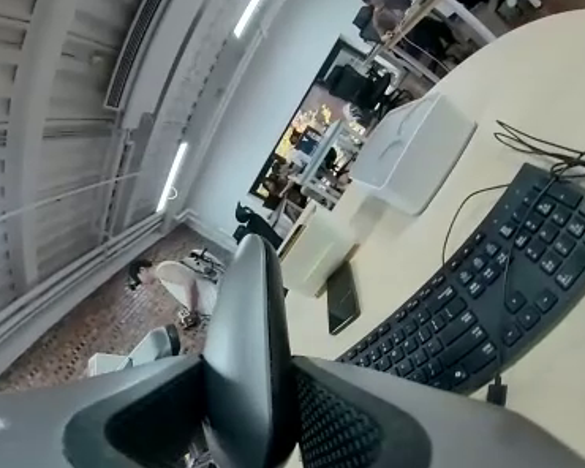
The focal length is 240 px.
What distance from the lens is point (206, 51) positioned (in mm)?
3057

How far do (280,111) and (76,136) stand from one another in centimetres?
339.9

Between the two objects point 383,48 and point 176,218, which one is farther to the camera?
point 176,218

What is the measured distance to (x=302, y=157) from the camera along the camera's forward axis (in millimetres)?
2722

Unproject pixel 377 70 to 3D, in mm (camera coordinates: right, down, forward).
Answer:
(1528, -2774, 3651)

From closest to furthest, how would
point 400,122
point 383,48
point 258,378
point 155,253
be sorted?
point 258,378 → point 400,122 → point 383,48 → point 155,253

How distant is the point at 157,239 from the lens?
4.059m

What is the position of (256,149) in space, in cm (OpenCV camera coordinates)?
(-65.3, -163.4, 442.4)

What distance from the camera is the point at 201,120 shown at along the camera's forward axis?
3.802m

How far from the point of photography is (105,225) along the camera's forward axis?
2.669 m

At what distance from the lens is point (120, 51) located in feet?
5.300

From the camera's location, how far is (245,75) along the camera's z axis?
3.884m

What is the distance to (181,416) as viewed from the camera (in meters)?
0.075

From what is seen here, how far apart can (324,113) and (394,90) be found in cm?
131.6

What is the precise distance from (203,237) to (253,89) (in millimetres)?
3216

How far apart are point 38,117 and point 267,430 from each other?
7.112ft

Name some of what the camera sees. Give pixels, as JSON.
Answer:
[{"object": "grey mouse", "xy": [247, 350]}]

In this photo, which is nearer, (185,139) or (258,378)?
(258,378)
